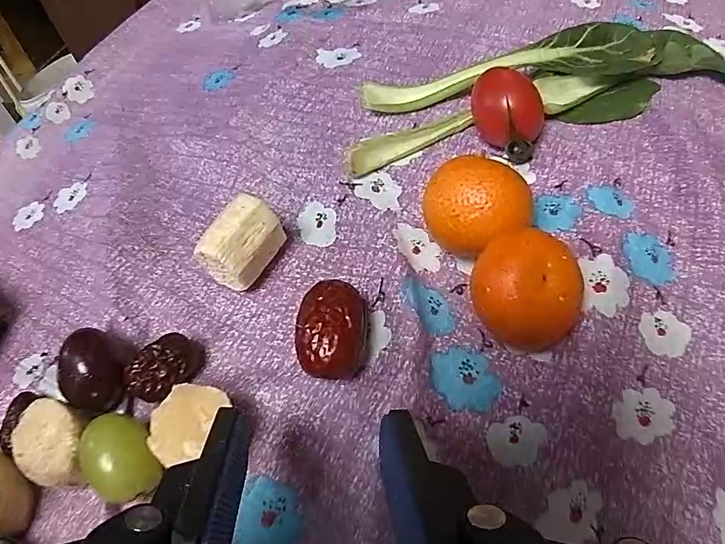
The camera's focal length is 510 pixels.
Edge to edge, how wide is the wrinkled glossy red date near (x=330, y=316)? 2 cm
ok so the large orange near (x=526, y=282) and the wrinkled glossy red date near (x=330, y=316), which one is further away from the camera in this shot the wrinkled glossy red date
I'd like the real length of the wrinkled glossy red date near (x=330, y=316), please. 3 cm
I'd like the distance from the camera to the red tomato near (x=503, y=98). 17 cm
